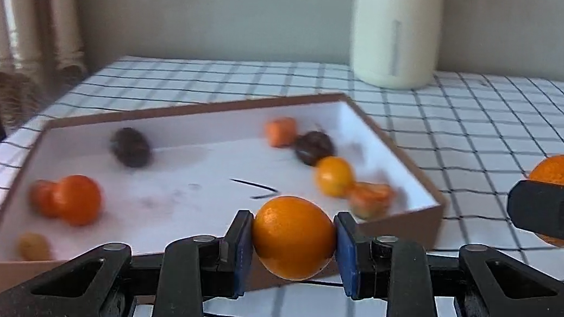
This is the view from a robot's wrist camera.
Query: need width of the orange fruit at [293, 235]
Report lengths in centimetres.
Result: 2.8 cm
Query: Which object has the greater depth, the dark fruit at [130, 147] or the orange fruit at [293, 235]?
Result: the dark fruit
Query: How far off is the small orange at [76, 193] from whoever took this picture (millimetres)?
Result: 288 mm
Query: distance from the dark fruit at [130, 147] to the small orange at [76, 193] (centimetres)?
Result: 9.1 cm
